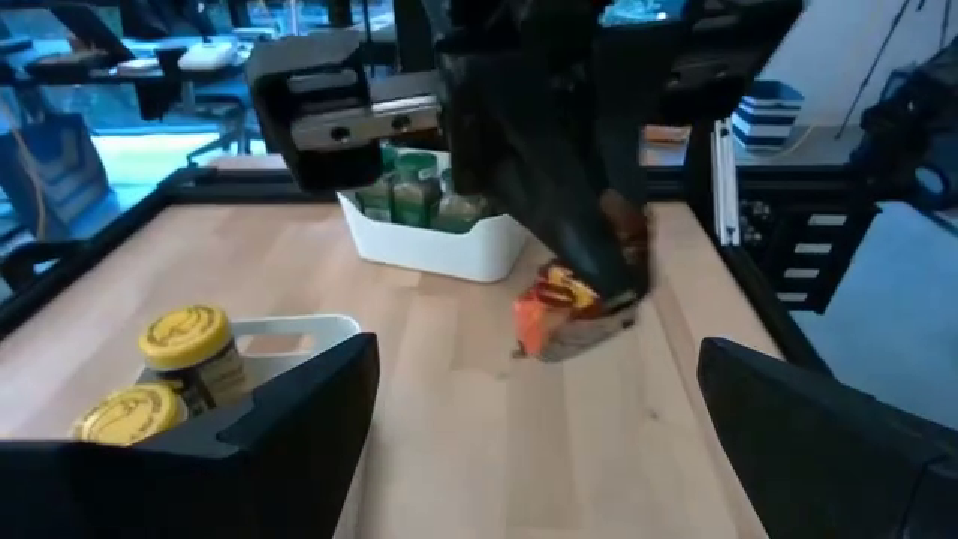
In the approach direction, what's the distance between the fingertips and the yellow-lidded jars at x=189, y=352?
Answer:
About 148mm along the axis.
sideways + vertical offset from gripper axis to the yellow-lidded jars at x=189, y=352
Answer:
It's 180mm left and 82mm down in the gripper's frame.
